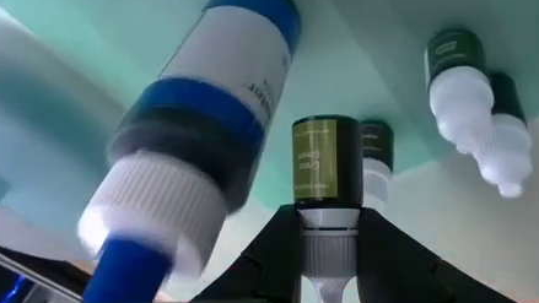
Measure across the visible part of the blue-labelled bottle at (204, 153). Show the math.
Real size ≈ 3.3 cm
Opposite edges: (124, 120), (255, 174)
Apparent size = √((255 - 124)² + (174 - 120)²) = 142 px
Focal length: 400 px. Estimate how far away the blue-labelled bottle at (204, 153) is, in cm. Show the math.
Depth = focal length × real size / apparent size = 400 × 3.3 / 142 = 9.3 cm
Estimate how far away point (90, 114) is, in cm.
20.2
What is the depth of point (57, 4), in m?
0.159
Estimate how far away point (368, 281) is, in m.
0.087
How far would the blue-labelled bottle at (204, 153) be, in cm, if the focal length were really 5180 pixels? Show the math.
Depth = focal length × real size / apparent size = 5180 × 3.3 / 142 = 120.4 cm
